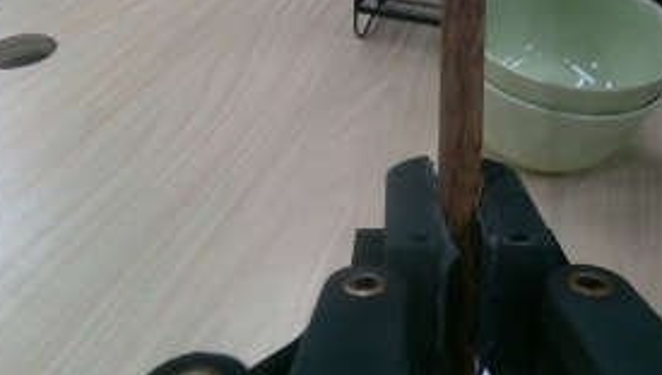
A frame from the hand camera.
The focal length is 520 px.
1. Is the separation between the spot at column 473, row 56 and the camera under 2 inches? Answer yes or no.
no
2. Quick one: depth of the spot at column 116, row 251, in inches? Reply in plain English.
About 11 inches.
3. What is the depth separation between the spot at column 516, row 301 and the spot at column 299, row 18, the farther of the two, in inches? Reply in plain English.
That's about 15 inches.
